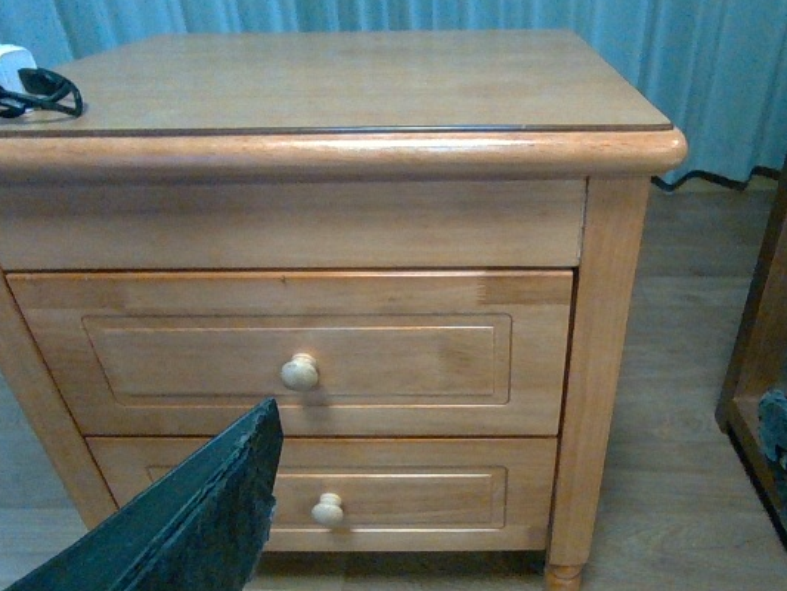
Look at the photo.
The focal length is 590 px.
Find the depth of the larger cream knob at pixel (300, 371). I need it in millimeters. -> Approx. 398 millimeters
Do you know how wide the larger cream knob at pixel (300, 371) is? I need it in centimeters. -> Approx. 2.4 centimeters
